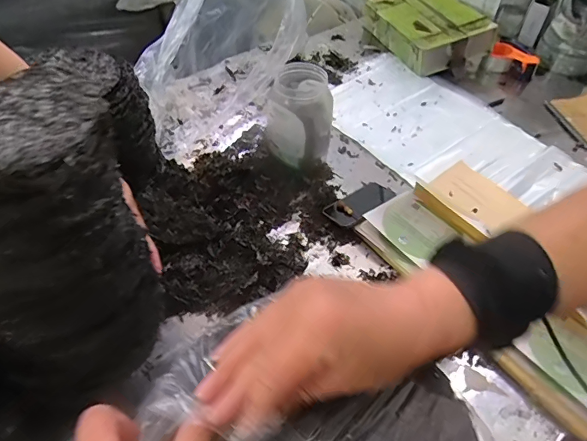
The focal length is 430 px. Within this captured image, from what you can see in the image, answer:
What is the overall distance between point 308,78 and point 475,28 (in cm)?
63.4

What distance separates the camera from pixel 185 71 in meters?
1.303

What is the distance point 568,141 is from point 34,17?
183.7 cm

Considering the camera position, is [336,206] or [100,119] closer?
[100,119]

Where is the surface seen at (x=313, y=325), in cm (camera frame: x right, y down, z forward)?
(1.1, 5.5, 22.8)

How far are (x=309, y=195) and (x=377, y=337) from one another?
2.406 ft

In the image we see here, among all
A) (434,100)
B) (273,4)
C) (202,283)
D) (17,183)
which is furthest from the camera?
(273,4)

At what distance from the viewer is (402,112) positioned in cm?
115.6

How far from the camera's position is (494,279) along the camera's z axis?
271 millimetres

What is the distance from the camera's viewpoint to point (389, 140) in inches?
42.71

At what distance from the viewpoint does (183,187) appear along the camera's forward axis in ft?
2.996

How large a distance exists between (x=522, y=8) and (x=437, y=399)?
150.9 cm

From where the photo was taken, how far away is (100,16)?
1.792 m

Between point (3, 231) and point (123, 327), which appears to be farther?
point (123, 327)

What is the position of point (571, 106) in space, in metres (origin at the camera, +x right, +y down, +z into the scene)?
(0.767, -0.315, 1.195)

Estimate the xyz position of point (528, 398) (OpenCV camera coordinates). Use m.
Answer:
(0.364, 0.276, 0.672)

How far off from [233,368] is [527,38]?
1658 mm

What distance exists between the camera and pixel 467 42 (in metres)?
1.242

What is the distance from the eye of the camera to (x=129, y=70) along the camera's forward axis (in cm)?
83.4

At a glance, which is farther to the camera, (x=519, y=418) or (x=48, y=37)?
(x=48, y=37)

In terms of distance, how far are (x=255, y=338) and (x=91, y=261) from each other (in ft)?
0.885

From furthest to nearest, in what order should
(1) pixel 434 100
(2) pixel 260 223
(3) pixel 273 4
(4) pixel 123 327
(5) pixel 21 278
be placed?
(3) pixel 273 4 > (1) pixel 434 100 > (2) pixel 260 223 > (4) pixel 123 327 > (5) pixel 21 278

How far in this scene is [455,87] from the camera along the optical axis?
1.238 meters
